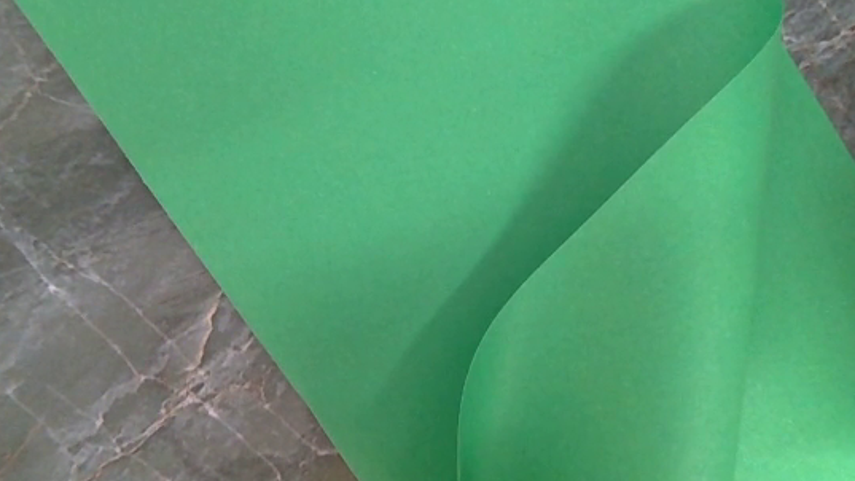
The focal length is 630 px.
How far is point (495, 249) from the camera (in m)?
0.096
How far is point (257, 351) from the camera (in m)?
0.093
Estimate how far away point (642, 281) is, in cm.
9.7
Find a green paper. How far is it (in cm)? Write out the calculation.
Location: (524, 195)
Edge pixels: (314, 408), (792, 66)
Apparent span = sqrt((792 - 314)^2 + (408 - 66)^2) = 588 px
Actual span ≈ 9.4 cm
Distance from the camera = focal length * actual span / apparent span = 630 * 9.4 / 588 = 10.1 cm
